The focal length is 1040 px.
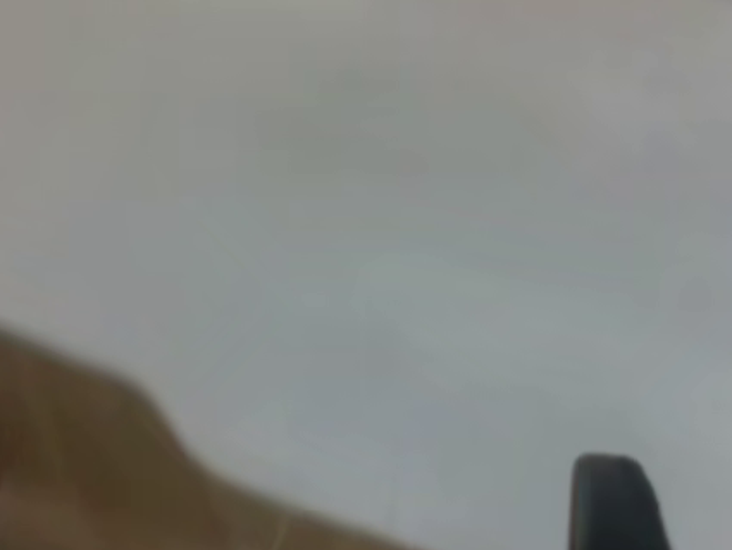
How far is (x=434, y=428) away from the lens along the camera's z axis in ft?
1.347

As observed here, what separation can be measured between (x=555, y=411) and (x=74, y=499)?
3.208ft

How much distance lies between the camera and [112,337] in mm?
421

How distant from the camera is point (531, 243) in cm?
43.4

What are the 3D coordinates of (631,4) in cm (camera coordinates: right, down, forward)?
(11.9, -12.2, 46.8)

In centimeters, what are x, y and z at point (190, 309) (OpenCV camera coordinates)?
(-7.1, 1.4, 42.5)

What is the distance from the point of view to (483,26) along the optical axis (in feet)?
1.522

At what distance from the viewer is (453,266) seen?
43.1cm

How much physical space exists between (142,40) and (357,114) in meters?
0.099

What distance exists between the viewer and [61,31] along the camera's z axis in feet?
1.511

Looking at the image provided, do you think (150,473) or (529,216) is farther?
(150,473)

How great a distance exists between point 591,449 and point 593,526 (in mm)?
314

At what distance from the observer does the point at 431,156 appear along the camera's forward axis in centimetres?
44.6

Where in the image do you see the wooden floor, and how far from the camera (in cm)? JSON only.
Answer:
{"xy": [71, 521], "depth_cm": 126.3}

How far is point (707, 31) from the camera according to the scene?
0.464 meters

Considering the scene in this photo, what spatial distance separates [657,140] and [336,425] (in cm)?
18.4

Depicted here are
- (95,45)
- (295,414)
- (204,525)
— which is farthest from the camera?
(204,525)

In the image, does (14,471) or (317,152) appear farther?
(14,471)
